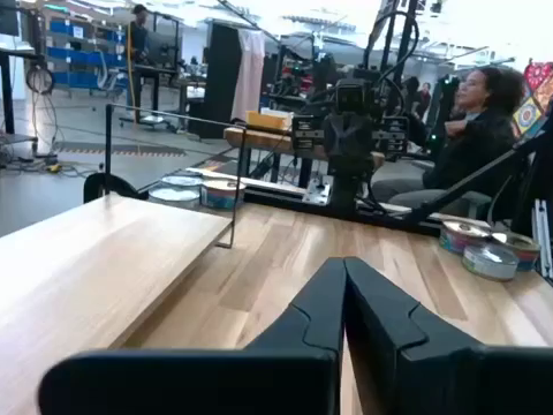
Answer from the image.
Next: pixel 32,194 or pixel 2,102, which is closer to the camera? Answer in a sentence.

The closer one is pixel 32,194.

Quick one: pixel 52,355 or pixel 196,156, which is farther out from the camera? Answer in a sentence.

Pixel 196,156 is further away.

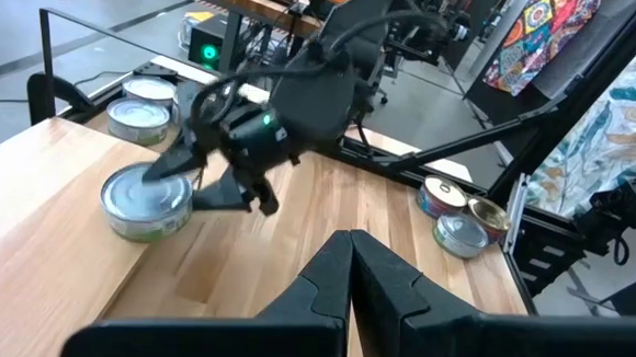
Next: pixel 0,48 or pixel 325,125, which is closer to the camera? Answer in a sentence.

The closer one is pixel 325,125.

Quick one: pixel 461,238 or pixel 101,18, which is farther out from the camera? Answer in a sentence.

Pixel 101,18 is further away.

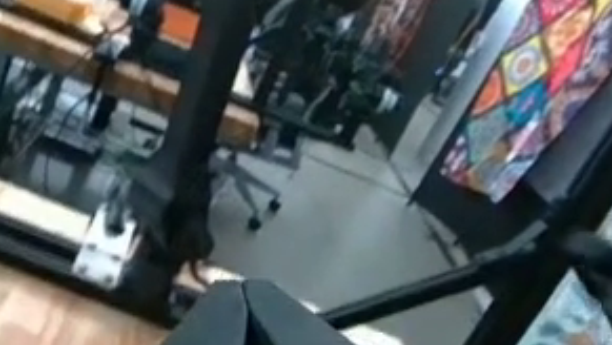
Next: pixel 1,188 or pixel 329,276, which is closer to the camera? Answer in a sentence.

The closer one is pixel 1,188.

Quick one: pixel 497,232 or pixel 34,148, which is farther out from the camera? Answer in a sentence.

Pixel 497,232 is further away.

